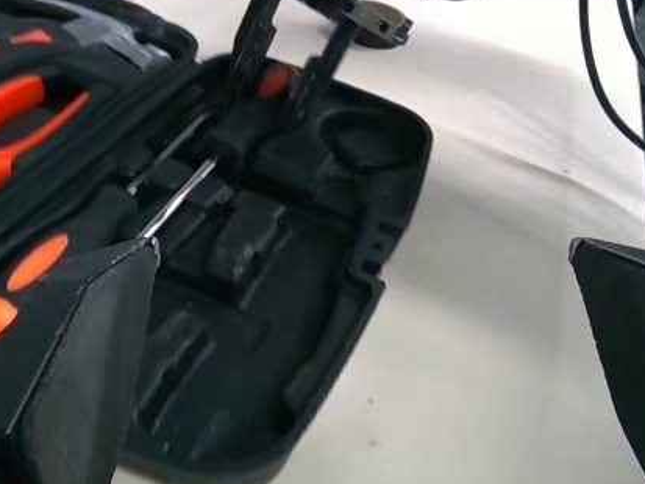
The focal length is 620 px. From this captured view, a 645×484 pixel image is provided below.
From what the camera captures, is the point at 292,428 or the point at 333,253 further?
the point at 333,253

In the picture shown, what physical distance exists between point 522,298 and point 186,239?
0.511 ft

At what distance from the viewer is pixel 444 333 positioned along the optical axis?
263 mm

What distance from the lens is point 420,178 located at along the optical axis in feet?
0.989

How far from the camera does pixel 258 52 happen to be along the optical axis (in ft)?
0.992

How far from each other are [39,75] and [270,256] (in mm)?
149

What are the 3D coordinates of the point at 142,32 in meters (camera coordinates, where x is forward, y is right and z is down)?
(0.360, -0.107, -0.125)

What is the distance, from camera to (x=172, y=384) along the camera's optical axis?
0.206 metres

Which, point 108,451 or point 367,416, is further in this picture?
point 367,416

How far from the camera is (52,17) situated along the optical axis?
0.352 meters

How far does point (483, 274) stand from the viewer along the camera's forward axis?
0.296 metres

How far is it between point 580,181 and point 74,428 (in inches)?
14.17

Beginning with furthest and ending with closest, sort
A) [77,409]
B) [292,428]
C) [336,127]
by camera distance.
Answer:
[336,127], [292,428], [77,409]

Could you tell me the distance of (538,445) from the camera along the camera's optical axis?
0.757 ft

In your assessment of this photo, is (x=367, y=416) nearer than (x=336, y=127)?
Yes

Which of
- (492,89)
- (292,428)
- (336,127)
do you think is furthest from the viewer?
(492,89)

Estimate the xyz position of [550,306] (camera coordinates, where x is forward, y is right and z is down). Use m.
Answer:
(0.287, 0.106, 0.030)

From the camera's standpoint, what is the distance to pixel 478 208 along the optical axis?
0.335 meters

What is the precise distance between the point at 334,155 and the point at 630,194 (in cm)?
19.2

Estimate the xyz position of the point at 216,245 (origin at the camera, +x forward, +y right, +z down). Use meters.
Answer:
(0.246, -0.042, 0.002)

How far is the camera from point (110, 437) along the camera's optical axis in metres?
0.079

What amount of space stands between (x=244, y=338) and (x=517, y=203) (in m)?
0.190

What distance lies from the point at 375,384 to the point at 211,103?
6.73 inches
